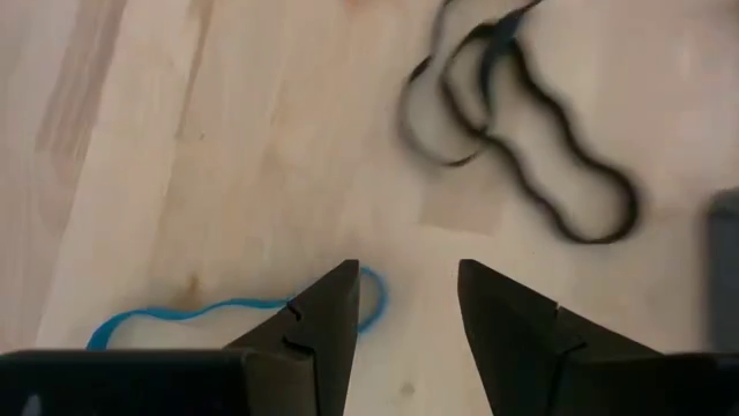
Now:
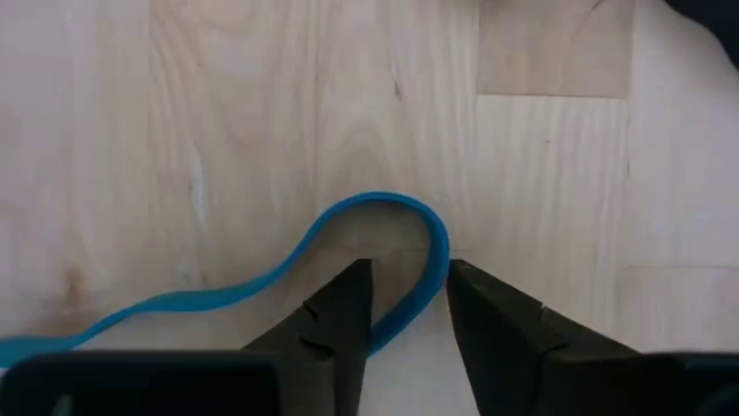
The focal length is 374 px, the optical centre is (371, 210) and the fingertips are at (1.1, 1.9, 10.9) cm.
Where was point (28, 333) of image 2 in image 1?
[166, 304]
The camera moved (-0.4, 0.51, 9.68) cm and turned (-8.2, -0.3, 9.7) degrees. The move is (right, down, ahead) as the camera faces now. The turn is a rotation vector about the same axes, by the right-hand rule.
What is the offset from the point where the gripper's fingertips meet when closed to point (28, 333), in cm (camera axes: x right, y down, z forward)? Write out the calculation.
In image 1: (166, 304)
Lens distortion: small
Without the rotation = (166, 304) rotated by (8.2, 0.3, -9.7) degrees = (189, 280)
Shift in x = 189 - 28 = 161 px
Pixels from centre = 189 - 371 = -182 px
Depth = (focal length * move right - pixels from centre * move ahead) / shift = (374 * (-0.4) - (-182) * 9.68) / 161 = (-149.6 - (-1761.76)) / 161 = 1612.16 / 161 = 10.0 cm
Right of the camera = (x - centre x) * depth / focal length = (28 - 371) * 10.0 / 374 = -9.2 cm
Down from the camera = (y - centre y) * depth / focal length = (333 - 210) * 10.0 / 374 = 3.3 cm
Offset = (right, down, depth) - fingertips = (-9.2, 3.3, 10.0) - (1.1, 1.9, 10.9) = (-10.3, 1.4, -0.9) cm
Would the fingertips close on that exact spot? no
